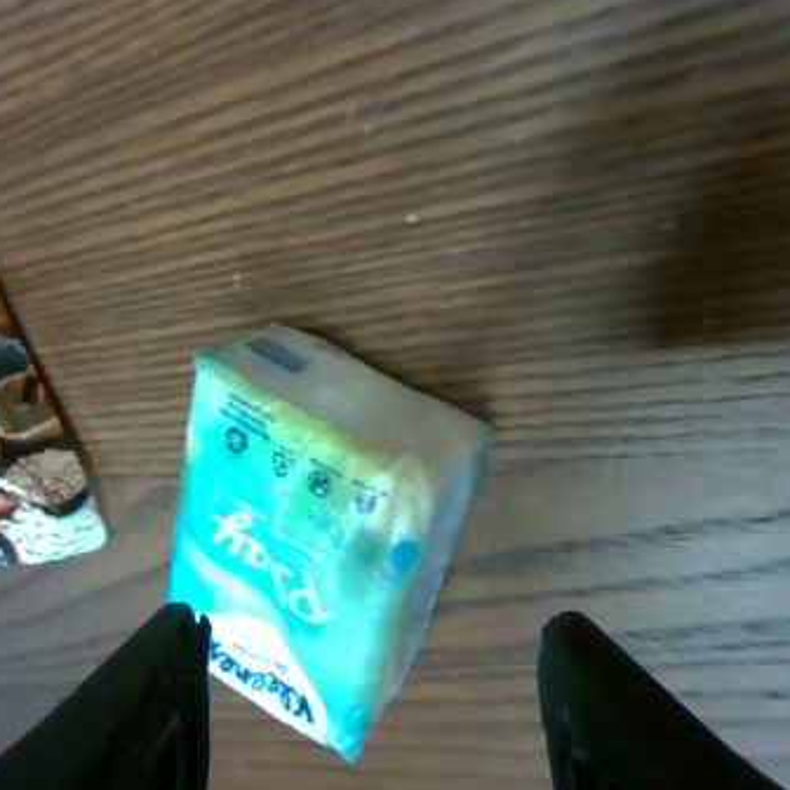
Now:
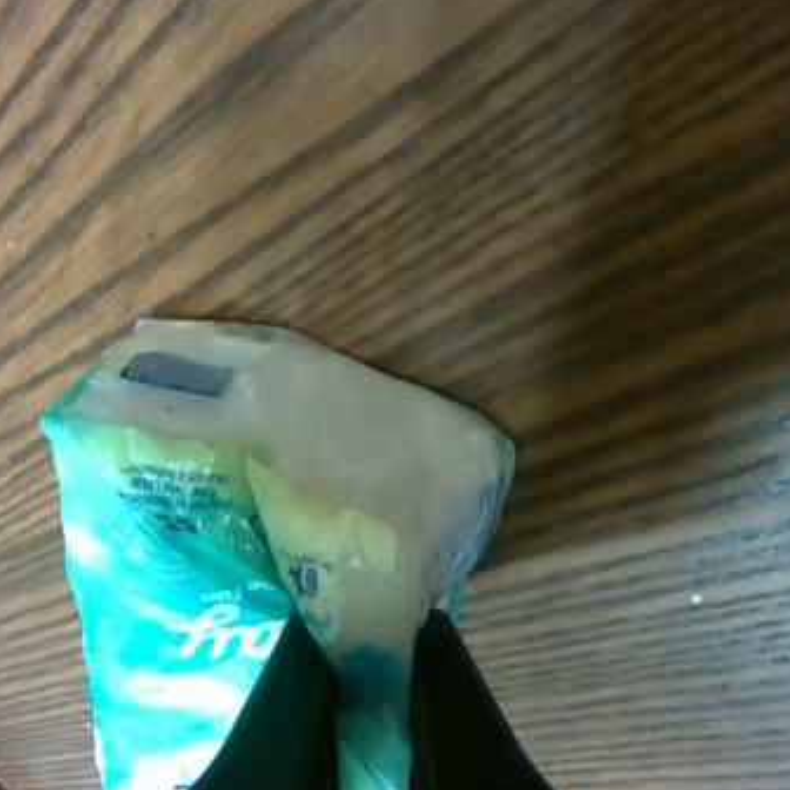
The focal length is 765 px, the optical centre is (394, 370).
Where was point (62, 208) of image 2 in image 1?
out of view
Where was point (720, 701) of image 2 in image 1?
out of view
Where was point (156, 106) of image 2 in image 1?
out of view
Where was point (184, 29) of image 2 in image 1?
out of view
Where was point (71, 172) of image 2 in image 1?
out of view
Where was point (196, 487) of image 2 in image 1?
moved
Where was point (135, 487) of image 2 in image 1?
moved
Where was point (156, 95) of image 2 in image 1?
out of view
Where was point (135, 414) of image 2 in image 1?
moved
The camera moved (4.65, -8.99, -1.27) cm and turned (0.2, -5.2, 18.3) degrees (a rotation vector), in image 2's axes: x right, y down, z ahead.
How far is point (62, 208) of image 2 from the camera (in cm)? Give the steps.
Match in image 1: out of view, so can't triangulate
Estimated depth ≈ 9.7 cm
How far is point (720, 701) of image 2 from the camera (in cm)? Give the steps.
Match in image 1: out of view, so can't triangulate
Estimated depth ≈ 9.7 cm
